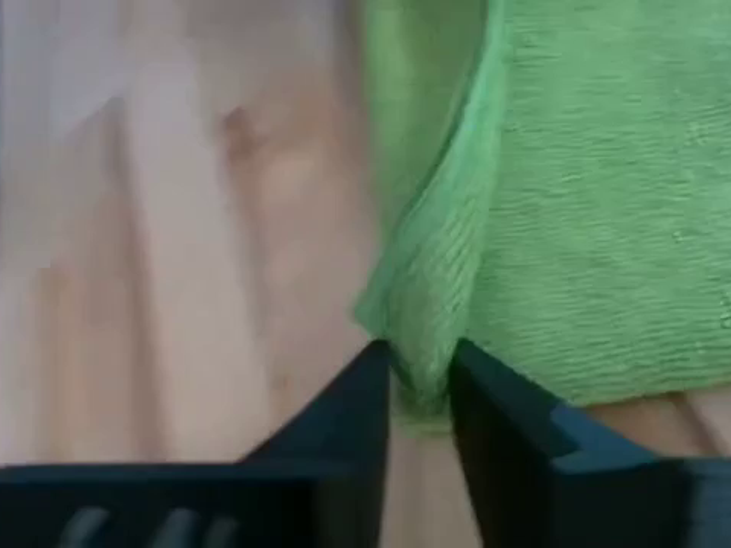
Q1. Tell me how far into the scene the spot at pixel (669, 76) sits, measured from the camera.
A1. Approx. 0.119 metres.

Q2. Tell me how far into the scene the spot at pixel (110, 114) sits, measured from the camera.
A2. Approx. 0.234 metres.

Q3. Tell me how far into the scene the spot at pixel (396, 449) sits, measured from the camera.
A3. Approx. 0.121 metres.

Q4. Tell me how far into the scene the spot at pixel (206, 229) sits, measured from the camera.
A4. Approx. 0.180 metres.

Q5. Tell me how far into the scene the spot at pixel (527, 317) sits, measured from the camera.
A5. Approx. 0.115 metres.

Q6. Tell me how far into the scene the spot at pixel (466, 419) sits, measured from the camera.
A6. Approx. 0.089 metres.

